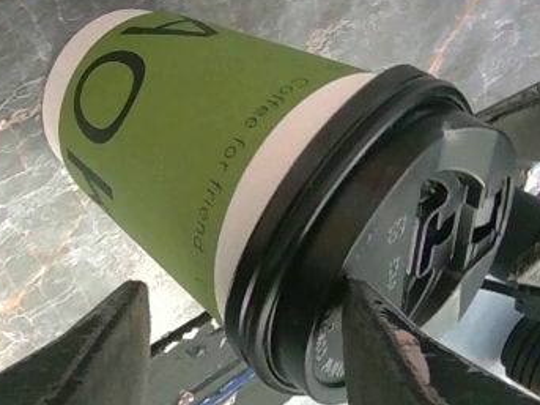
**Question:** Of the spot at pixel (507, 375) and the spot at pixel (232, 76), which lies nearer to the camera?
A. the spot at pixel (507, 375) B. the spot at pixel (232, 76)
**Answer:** B

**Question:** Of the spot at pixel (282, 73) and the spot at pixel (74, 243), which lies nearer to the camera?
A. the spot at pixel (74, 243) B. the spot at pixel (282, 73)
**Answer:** B

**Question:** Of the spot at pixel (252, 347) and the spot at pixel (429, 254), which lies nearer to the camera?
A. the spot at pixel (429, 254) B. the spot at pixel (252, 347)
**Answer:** B

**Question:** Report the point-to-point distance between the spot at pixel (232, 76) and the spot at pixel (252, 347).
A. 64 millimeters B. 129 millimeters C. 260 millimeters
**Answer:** A

